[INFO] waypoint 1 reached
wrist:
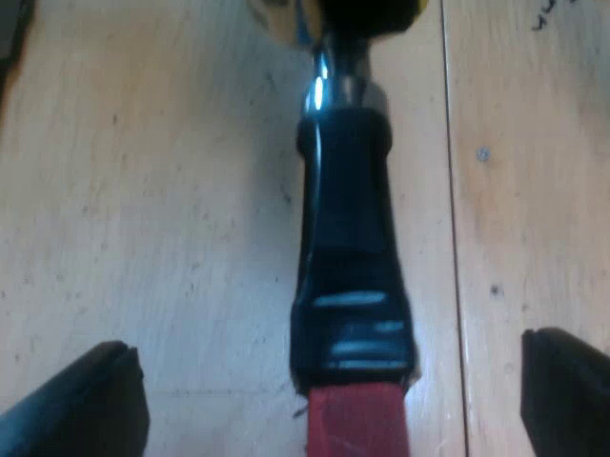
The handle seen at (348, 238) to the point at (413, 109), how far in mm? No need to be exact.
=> 193
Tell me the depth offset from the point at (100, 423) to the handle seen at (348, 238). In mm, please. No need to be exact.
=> 29
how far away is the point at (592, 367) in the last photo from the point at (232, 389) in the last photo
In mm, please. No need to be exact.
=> 189
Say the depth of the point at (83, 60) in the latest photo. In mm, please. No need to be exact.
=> 323
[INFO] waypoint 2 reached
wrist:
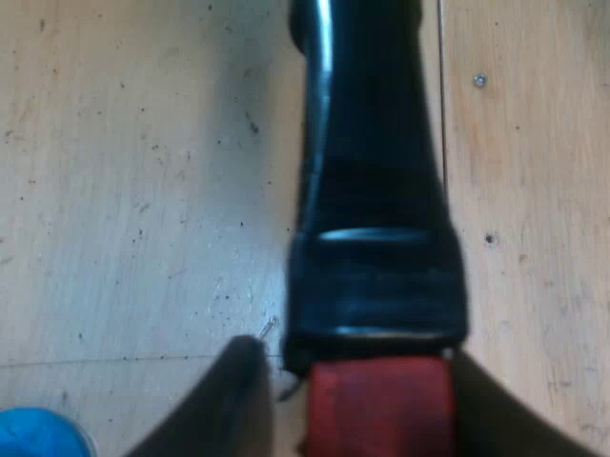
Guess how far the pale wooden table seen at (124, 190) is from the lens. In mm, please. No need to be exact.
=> 237
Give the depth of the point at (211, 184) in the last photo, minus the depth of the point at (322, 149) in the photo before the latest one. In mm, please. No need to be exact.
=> 101
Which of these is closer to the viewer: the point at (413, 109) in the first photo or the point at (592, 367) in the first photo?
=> point at (592, 367) in the first photo
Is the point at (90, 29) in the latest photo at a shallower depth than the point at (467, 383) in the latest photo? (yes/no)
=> No.
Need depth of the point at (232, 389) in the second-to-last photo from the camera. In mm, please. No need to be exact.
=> 259
